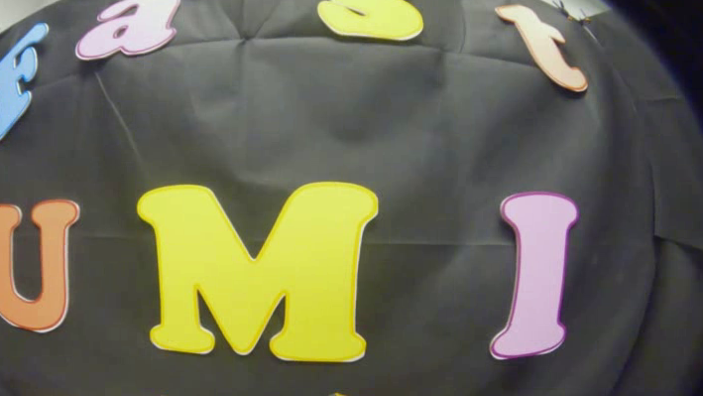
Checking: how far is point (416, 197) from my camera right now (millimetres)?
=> Close to 468 millimetres.
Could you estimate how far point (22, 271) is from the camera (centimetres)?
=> About 34 centimetres from the camera.
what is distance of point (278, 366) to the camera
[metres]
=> The camera is 0.41 metres from point (278, 366).
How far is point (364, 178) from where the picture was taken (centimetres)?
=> Close to 46 centimetres.
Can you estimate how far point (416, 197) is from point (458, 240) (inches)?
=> 4 inches or so.
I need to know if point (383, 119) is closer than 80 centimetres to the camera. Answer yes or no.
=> Yes.
